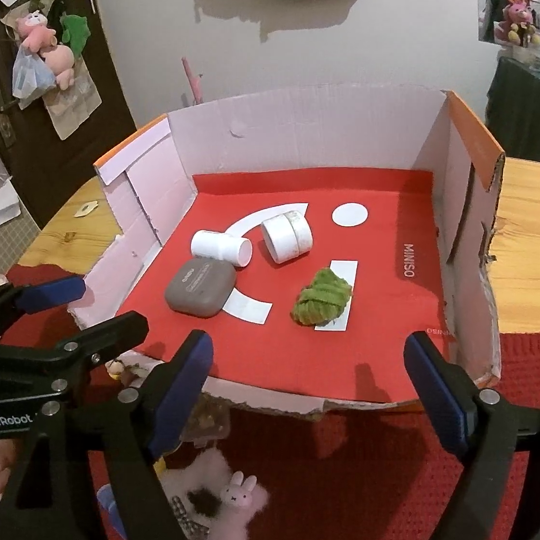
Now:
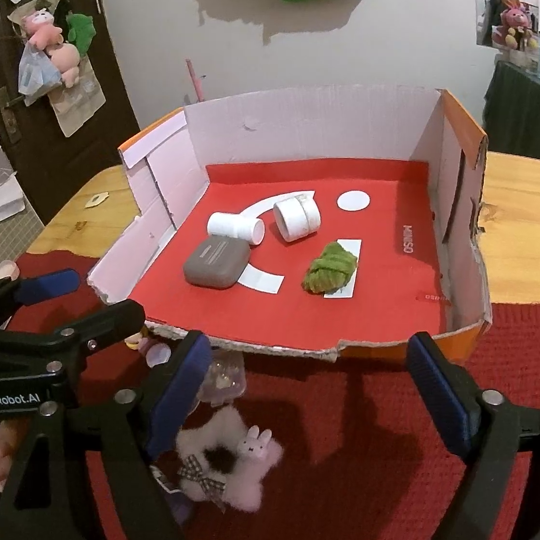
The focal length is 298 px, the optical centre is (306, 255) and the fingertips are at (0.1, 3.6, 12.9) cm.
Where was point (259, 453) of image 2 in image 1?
[243, 502]
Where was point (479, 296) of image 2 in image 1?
[488, 339]
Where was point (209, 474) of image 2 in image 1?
[194, 517]
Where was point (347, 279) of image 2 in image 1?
[340, 310]
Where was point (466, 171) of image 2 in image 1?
[476, 187]
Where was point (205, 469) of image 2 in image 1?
[190, 512]
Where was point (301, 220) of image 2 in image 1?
[290, 241]
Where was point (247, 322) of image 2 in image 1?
[231, 357]
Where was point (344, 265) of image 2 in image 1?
[335, 297]
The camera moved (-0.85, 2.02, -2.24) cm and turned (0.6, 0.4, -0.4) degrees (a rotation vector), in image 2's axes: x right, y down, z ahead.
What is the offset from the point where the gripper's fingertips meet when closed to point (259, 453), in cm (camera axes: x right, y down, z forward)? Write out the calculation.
Match in image 1: (243, 502)
Lens distortion: too large to triangulate
Estimated depth ≈ 12.7 cm
Right of the camera ≈ -2.4 cm
Down from the camera ≈ 10.2 cm
From the fingertips = (right, down, depth) − fingertips = (-2.4, 10.2, 12.7) − (0.1, 3.6, 12.9) = (-2.5, 6.6, -0.2) cm
Between the fingers? no
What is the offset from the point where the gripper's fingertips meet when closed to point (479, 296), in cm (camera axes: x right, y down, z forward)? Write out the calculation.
Match in image 1: (488, 339)
Lens distortion: too large to triangulate
Estimated depth ≈ 13.8 cm
Right of the camera ≈ 9.2 cm
Down from the camera ≈ 2.2 cm
From the fingertips = (right, down, depth) − fingertips = (9.2, 2.2, 13.8) − (0.1, 3.6, 12.9) = (9.1, -1.4, 0.9) cm
Between the fingers? no
